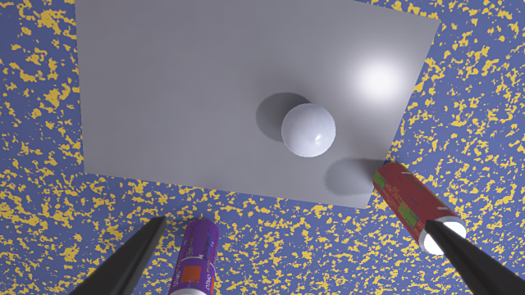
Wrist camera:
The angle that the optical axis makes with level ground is 66 degrees.
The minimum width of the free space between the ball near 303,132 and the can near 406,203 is 0.10 m.
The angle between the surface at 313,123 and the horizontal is 35 degrees.
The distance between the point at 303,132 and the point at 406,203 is 0.15 m.
